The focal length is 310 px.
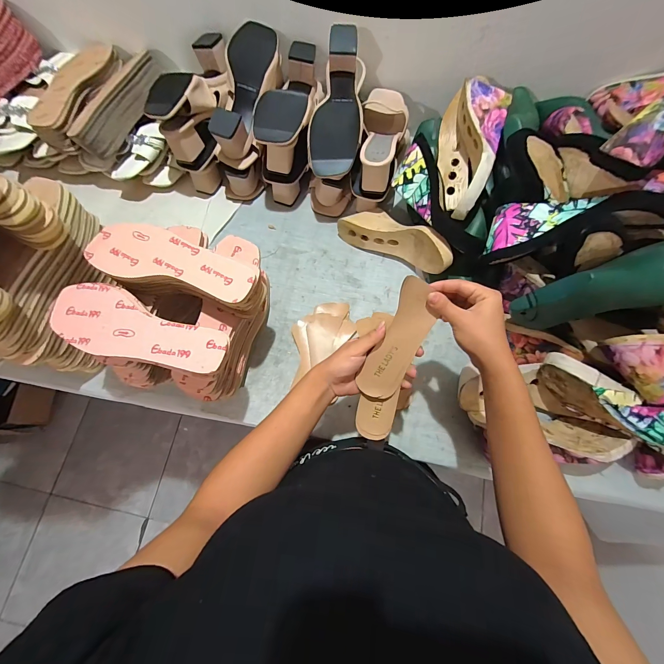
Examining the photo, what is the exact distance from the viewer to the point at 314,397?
38.4 centimetres

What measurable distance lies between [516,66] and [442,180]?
0.27 meters

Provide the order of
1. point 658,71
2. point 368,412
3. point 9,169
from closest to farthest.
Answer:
1. point 368,412
2. point 658,71
3. point 9,169

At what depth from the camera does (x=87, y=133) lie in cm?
59.7

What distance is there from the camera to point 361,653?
0.456 feet

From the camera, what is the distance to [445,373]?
21.66 inches

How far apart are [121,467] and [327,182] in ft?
4.40

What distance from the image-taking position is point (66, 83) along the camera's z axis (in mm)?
623

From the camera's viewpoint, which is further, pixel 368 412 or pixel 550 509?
pixel 368 412

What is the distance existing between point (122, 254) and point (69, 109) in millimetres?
420

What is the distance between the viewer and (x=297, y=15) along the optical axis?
58.0 centimetres

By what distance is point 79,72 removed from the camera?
63.5 centimetres

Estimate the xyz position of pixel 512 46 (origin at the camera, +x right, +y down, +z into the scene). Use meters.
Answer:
(0.339, -0.536, 0.591)

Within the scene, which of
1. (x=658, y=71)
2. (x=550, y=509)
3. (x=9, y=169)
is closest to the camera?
(x=550, y=509)

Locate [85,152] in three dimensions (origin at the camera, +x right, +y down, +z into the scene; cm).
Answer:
(-50.2, -36.5, 63.9)

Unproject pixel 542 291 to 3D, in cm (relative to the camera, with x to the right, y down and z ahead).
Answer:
(27.9, -5.3, 41.7)

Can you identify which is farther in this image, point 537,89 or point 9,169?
point 9,169

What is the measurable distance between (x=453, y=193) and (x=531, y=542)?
53.5 cm

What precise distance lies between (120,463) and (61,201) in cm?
117.2

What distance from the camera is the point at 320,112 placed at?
54.3cm

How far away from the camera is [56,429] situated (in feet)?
4.23

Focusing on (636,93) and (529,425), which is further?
(636,93)

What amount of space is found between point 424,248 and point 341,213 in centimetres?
20.8
